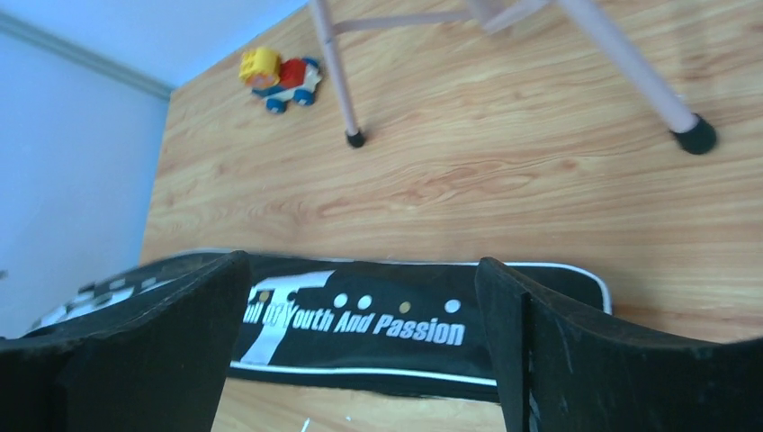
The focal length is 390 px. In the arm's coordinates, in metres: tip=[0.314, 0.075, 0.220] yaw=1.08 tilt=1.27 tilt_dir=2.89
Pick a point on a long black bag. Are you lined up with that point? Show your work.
Long black bag: pixel (356, 324)
Going straight down, the gripper lands at: (531, 298)
Error right in the picture ~ -0.119 m
Error up in the picture ~ -0.018 m
Picture right, in the arm's axes = (cos(yaw), sin(yaw)) = (cos(1.08), sin(1.08)) = (0.471, 0.882)
Picture up, in the arm's axes = (-sin(yaw), cos(yaw)) = (-0.882, 0.471)
Move = error right * picture right + error up * picture up = -0.119 * (0.471, 0.882) + (-0.018) * (-0.882, 0.471) = (-0.040, -0.113) m
Target = tip + move = (0.314, 0.075) + (-0.040, -0.113) = (0.274, -0.038) m
Length of the move = sqrt((-0.040)**2 + (-0.113)**2) = 0.120 m
Lined up (within 0.02 m)? 0.120 >= 0.02, so no
